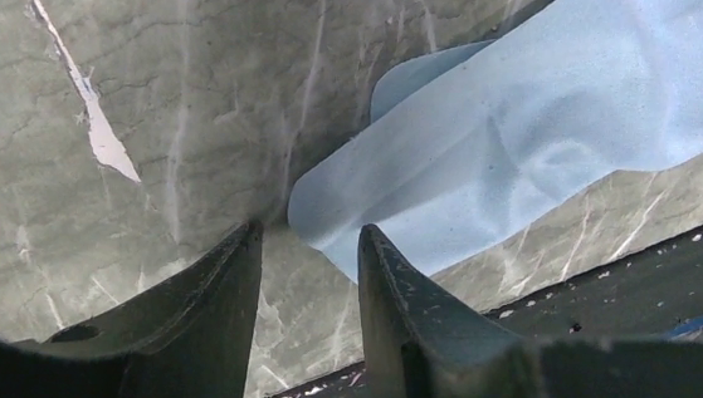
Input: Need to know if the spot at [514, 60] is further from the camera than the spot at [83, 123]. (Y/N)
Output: Y
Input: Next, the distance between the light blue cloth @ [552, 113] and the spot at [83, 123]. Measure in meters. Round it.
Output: 0.12 metres
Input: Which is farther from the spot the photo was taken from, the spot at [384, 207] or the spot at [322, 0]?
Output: the spot at [384, 207]
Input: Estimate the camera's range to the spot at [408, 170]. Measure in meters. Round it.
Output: 0.15 metres
